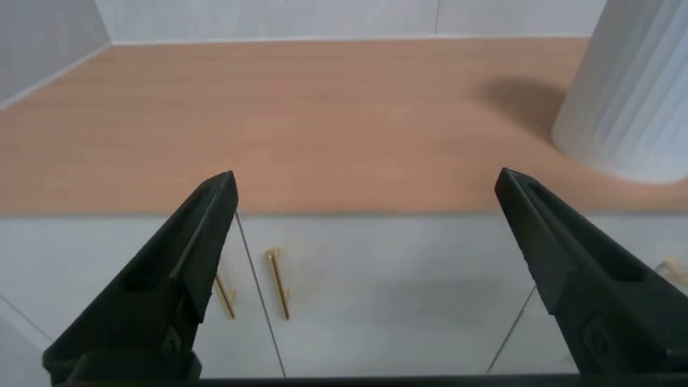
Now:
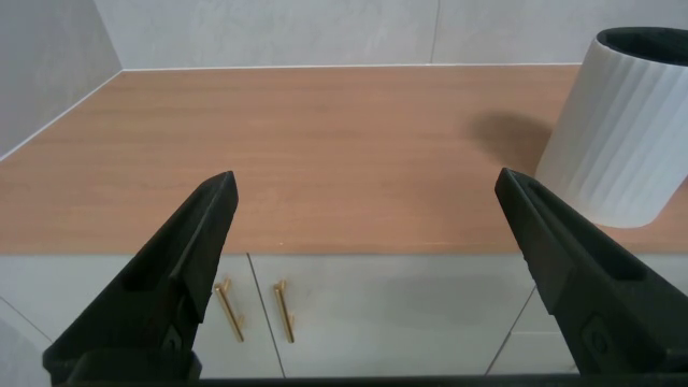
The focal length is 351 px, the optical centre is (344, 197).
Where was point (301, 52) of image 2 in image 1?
[299, 23]
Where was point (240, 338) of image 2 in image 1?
[230, 314]
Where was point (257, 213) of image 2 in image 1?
[248, 172]
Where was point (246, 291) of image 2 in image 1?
[237, 260]
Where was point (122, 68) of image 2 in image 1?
[110, 40]
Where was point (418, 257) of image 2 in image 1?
[425, 215]
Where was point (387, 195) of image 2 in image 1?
[390, 154]
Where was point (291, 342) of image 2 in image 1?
[286, 319]
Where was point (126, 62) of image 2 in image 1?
[115, 34]
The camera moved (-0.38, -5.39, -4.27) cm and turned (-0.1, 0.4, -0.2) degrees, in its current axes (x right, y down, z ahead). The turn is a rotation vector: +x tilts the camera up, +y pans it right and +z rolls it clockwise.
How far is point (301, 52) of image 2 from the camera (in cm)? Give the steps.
In image 1: (299, 23)
Lens distortion: small
With the camera's turn undone = (299, 23) rotated by (0.1, -0.4, 0.2) degrees = (297, 22)
Disparity in y = 22 - 52 = -30 px
Pixels from centre = 22 - 197 = -175 px
Depth = (focal length × move down - pixels from centre × move ahead) / disparity = (351 × (-5.39) - (-175) × (-4.27)) / (-30) = (-1891.89 - 747.25) / (-30) = -2639.14 / (-30) = 88.0 cm
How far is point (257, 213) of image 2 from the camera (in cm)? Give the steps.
In image 1: (248, 172)
Lens distortion: small
With the camera's turn undone = (248, 172) rotated by (0.1, -0.4, 0.2) degrees = (245, 171)
Disparity in y = 171 - 213 = -42 px
Pixels from centre = 171 - 197 = -26 px
Depth = (focal length × move down - pixels from centre × move ahead) / disparity = (351 × (-5.39) - (-26) × (-4.27)) / (-42) = (-1891.89 - 111.02) / (-42) = -2002.91 / (-42) = 47.7 cm
